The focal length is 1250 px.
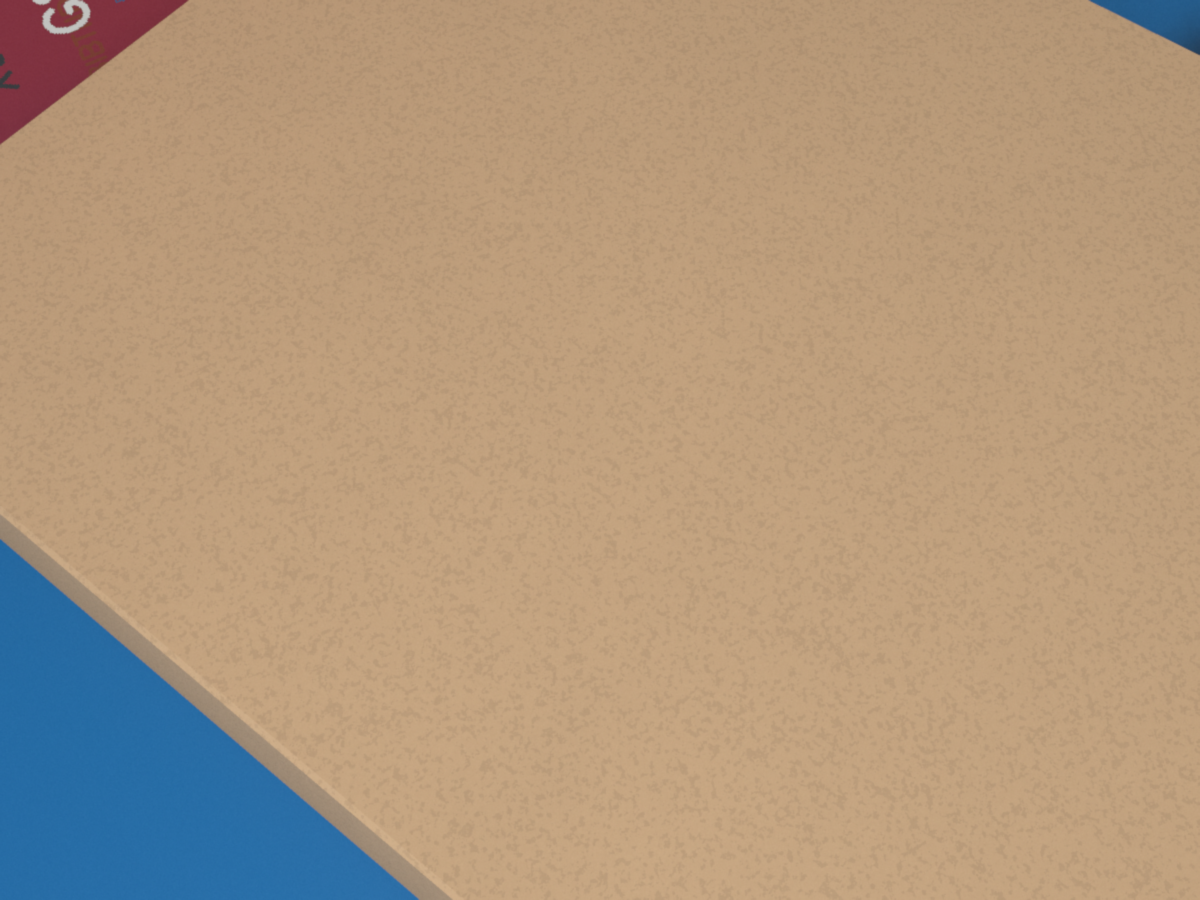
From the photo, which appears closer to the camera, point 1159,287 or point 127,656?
point 1159,287

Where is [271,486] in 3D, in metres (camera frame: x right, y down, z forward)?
(-0.045, 0.005, 0.170)

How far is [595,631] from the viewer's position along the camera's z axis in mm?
161

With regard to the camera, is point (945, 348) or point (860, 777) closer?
point (860, 777)

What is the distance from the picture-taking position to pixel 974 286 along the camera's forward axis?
0.187m

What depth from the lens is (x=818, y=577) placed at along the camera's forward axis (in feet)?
0.541

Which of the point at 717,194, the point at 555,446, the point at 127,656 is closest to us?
the point at 555,446

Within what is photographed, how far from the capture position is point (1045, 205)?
0.637 feet

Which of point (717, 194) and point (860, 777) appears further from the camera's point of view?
point (717, 194)

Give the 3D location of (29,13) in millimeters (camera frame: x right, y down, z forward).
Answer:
(-124, -95, 272)

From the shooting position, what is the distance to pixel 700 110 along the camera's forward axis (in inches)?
7.98

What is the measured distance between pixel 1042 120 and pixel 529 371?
9.5 centimetres

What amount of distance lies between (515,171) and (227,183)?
0.147 ft

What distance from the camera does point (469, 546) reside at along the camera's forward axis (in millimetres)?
167

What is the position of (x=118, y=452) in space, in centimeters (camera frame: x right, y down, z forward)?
(-6.7, 0.0, 17.3)

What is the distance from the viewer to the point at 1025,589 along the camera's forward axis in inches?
6.47

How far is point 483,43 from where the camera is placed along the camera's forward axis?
0.209 metres

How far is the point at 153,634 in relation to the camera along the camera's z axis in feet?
0.526

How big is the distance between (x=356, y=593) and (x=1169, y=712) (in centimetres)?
10.5

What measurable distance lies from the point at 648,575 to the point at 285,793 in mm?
98

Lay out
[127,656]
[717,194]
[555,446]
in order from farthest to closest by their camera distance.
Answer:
[127,656], [717,194], [555,446]

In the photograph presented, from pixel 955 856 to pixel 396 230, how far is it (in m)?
0.118

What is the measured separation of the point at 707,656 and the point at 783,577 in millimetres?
15
